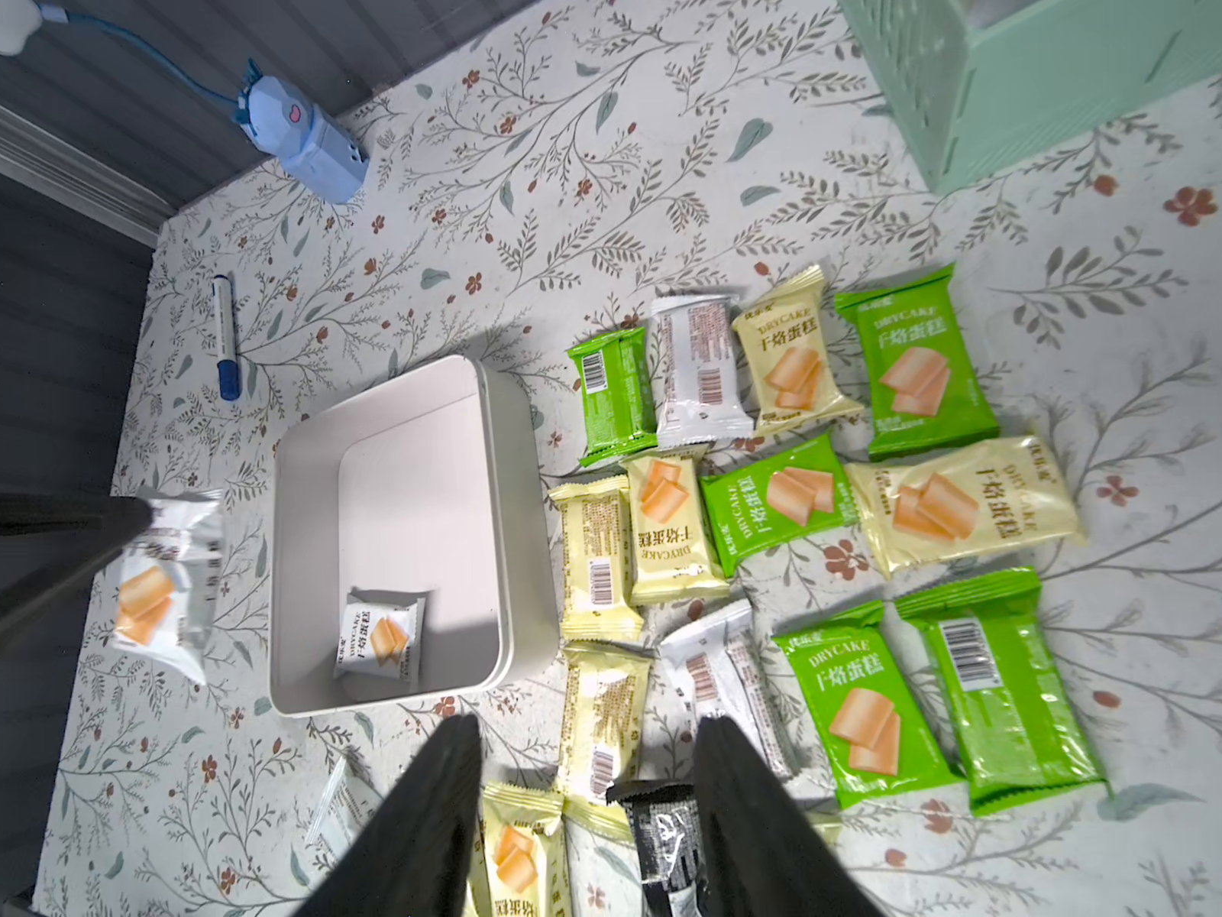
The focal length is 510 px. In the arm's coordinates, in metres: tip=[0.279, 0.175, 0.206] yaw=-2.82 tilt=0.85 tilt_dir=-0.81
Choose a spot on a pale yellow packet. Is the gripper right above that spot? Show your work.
Pale yellow packet: pixel (977, 501)
Spot straight below the gripper: (759, 659)
Gap right in the image ≈ 0.101 m
Gap up in the image ≈ 0.066 m
Image right, in the arm's axes = (cos(yaw), sin(yaw)) = (cos(-2.82), sin(-2.82)) = (-0.949, -0.316)
Image up, in the arm's axes = (-sin(yaw), cos(yaw)) = (0.316, -0.949)
Move = gap right × image right + gap up × image up = 0.101 × (-0.949, -0.316) + 0.066 × (0.316, -0.949) = (-0.075, -0.095) m
Goal = tip + move = (0.279, 0.175) + (-0.075, -0.095) = (0.204, 0.080) m
Distance to move = √((-0.075)² + (-0.095)²) = 0.121 m
Lined up (within 0.02 m)? 0.121 ≥ 0.02, so no
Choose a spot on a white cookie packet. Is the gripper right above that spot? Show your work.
White cookie packet: pixel (377, 625)
Spot straight below the gripper: (759, 659)
Gap right in the image ≈ -0.253 m
Gap up in the image ≈ 0.010 m
Image right, in the arm's axes = (cos(yaw), sin(yaw)) = (cos(-2.82), sin(-2.82)) = (-0.949, -0.316)
Image up, in the arm's axes = (-sin(yaw), cos(yaw)) = (0.316, -0.949)
Move = gap right × image right + gap up × image up = -0.253 × (-0.949, -0.316) + 0.010 × (0.316, -0.949) = (0.243, 0.070) m
Goal = tip + move = (0.279, 0.175) + (0.243, 0.070) = (0.522, 0.245) m
Distance to move = √(0.243² + 0.070²) = 0.253 m
Lined up (within 0.02 m)? 0.253 ≥ 0.02, so no
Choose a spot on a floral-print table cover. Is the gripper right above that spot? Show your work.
Floral-print table cover: pixel (632, 147)
Spot straight below the gripper: (759, 659)
Gap right in the image ≈ -0.064 m
Gap up in the image ≈ 0.324 m
Image right, in the arm's axes = (cos(yaw), sin(yaw)) = (cos(-2.82), sin(-2.82)) = (-0.949, -0.316)
Image up, in the arm's axes = (-sin(yaw), cos(yaw)) = (0.316, -0.949)
Move = gap right × image right + gap up × image up = -0.064 × (-0.949, -0.316) + 0.324 × (0.316, -0.949) = (0.163, -0.287) m
Goal = tip + move = (0.279, 0.175) + (0.163, -0.287) = (0.442, -0.112) m
Distance to move = √(0.163² + (-0.287)²) = 0.330 m
Lined up (within 0.02 m)? 0.330 ≥ 0.02, so no
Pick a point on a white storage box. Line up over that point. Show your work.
White storage box: pixel (408, 501)
Spot straight below the gripper: (759, 659)
Gap right in the image ≈ -0.249 m
Gap up in the image ≈ 0.094 m
Image right, in the arm's axes = (cos(yaw), sin(yaw)) = (cos(-2.82), sin(-2.82)) = (-0.949, -0.316)
Image up, in the arm's axes = (-sin(yaw), cos(yaw)) = (0.316, -0.949)
Move = gap right × image right + gap up × image up = -0.249 × (-0.949, -0.316) + 0.094 × (0.316, -0.949) = (0.266, -0.011) m
Goal = tip + move = (0.279, 0.175) + (0.266, -0.011) = (0.545, 0.164) m
Distance to move = √(0.266² + (-0.011)²) = 0.266 m
Lined up already (within 0.02 m)? 0.266 ≥ 0.02, so no
